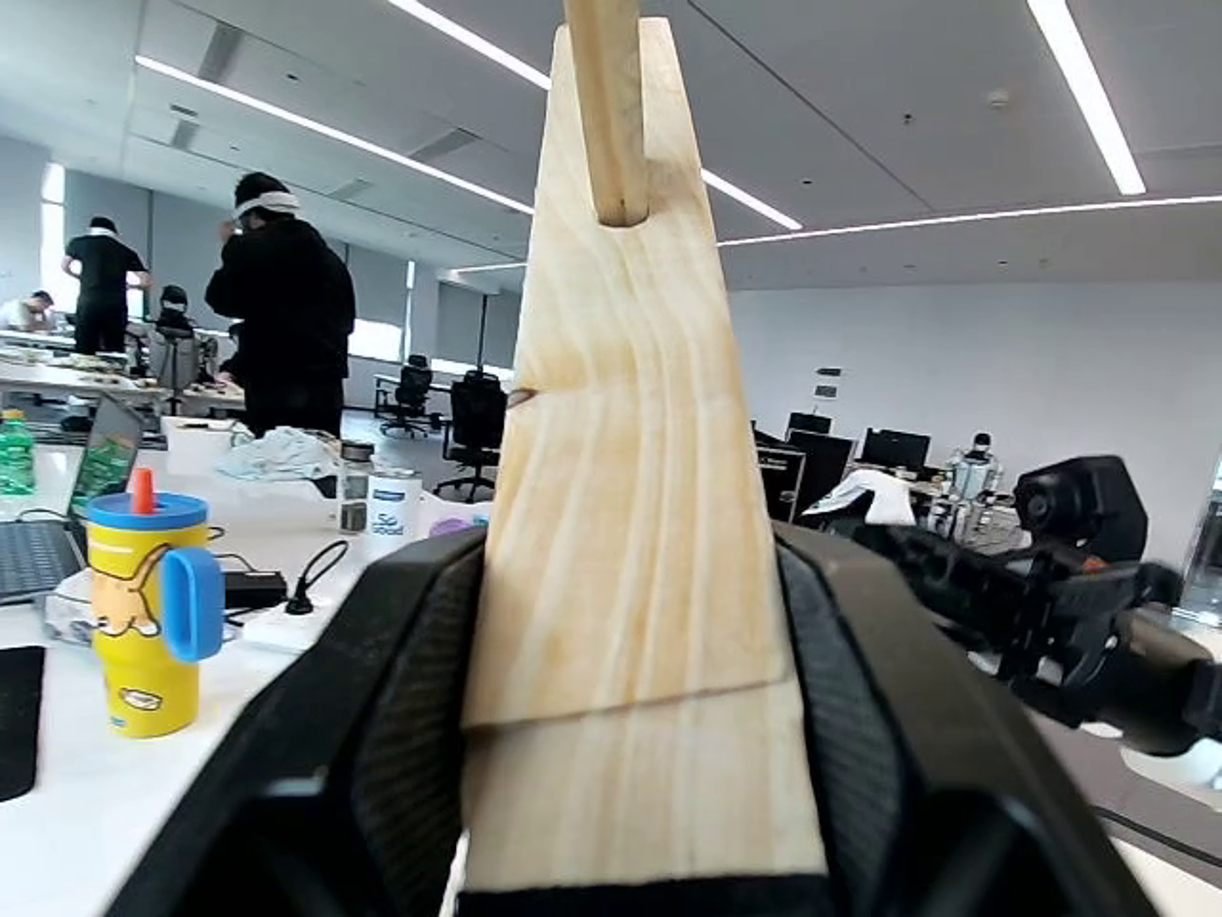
<question>How wide is the yellow cup, for grasping purposes?</question>
<answer>0.108 m.</answer>
